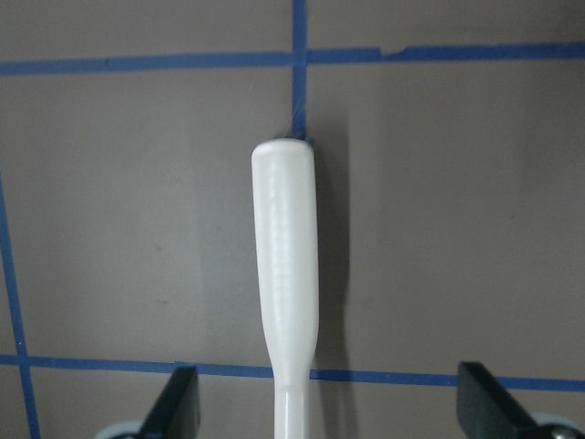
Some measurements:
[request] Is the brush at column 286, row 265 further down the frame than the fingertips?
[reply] no
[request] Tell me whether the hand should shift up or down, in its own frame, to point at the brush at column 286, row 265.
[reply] up
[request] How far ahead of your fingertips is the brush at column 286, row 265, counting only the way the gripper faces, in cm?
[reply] 10.5
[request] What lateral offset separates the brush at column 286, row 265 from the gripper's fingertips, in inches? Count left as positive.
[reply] 0.7
